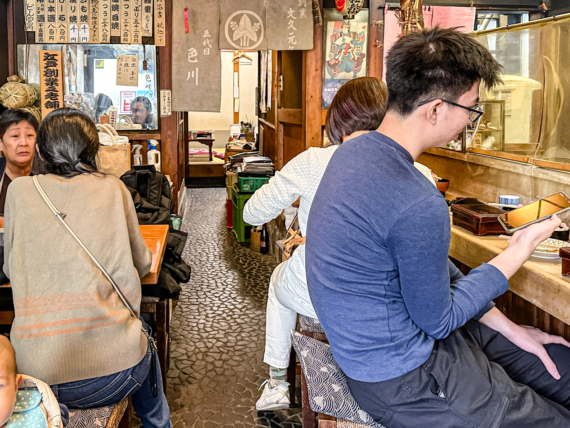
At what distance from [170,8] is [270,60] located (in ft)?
11.2

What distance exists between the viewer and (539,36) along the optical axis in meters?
3.44

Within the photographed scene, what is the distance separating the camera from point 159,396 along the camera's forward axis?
8.49ft

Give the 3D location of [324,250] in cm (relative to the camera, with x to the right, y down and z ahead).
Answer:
(13, 12, 181)

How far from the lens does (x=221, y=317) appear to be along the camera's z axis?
4785 millimetres

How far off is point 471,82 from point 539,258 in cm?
94

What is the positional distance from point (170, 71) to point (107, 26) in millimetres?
775

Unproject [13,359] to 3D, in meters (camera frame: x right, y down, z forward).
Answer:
(-0.75, 0.40, 1.52)

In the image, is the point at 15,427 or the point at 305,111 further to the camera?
the point at 305,111

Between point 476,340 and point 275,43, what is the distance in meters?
4.31

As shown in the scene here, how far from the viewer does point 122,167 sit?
16.1ft

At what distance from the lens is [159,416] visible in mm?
2621

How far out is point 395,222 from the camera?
167 cm

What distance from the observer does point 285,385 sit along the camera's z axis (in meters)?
3.29

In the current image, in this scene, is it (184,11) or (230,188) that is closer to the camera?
(184,11)

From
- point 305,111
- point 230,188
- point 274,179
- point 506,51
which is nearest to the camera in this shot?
point 274,179

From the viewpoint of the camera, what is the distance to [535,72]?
3545 millimetres

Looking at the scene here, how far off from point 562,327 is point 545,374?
13.6 inches

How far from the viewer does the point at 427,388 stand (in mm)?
1827

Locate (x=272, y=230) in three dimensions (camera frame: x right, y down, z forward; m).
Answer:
(-0.16, 0.20, 6.85)

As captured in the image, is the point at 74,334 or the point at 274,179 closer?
the point at 74,334

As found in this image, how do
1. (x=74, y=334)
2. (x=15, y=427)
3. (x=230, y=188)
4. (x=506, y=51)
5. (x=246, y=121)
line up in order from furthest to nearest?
1. (x=246, y=121)
2. (x=230, y=188)
3. (x=506, y=51)
4. (x=74, y=334)
5. (x=15, y=427)

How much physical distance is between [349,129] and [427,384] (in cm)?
138
